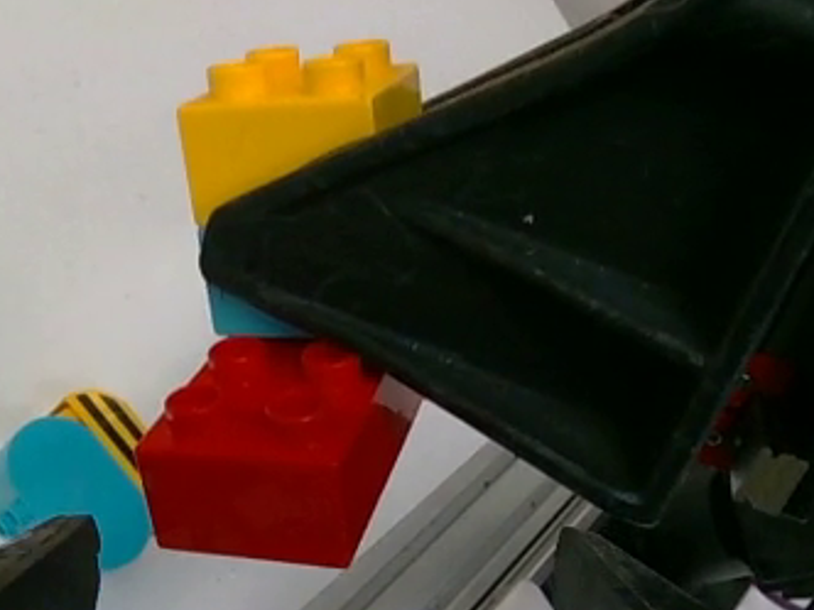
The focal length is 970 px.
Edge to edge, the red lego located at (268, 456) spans 3.8 cm.
